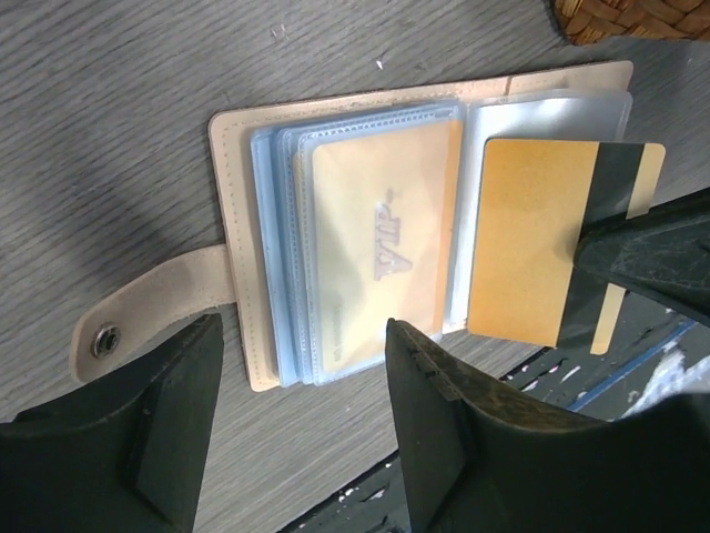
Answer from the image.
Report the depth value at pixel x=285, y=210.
Approx. 15 centimetres.
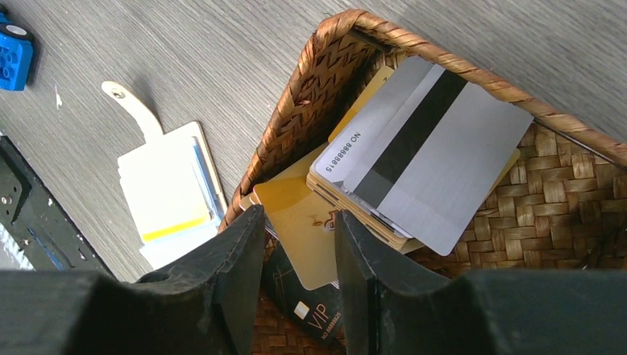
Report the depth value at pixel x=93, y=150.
Approx. 32 centimetres.
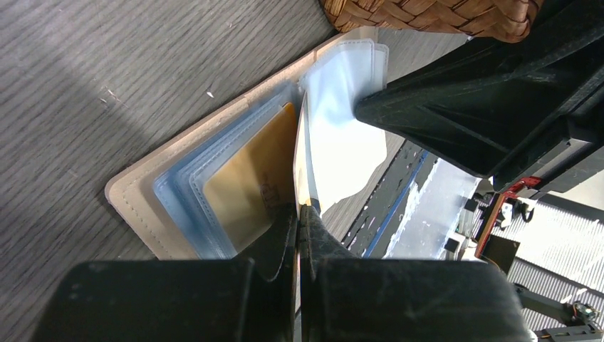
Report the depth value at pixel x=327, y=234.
Approx. 10 centimetres.
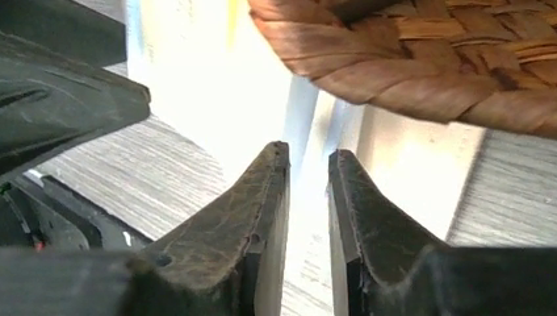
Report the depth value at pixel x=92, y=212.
Approx. 36 centimetres.
